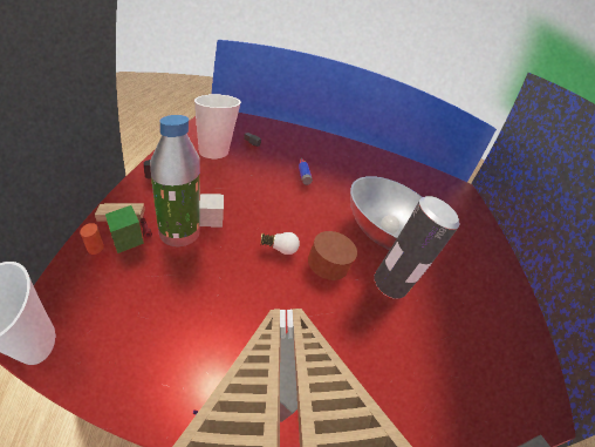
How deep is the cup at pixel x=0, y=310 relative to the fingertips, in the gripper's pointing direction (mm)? 37mm
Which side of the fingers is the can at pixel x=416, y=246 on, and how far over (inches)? Right: 5.7in
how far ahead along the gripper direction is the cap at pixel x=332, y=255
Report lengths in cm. 20.1cm
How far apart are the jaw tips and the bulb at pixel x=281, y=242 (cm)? 21.8cm
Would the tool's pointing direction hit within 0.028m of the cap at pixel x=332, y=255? No
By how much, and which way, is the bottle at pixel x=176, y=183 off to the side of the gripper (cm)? Left: 11.2cm
